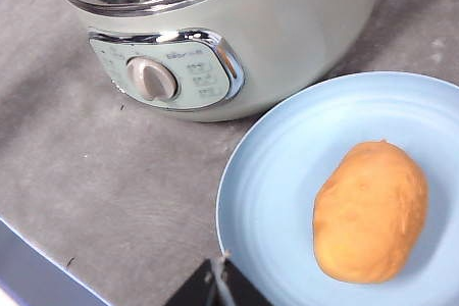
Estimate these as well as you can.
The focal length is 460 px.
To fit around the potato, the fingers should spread 6.1 cm.
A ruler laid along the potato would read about 8.6 cm.
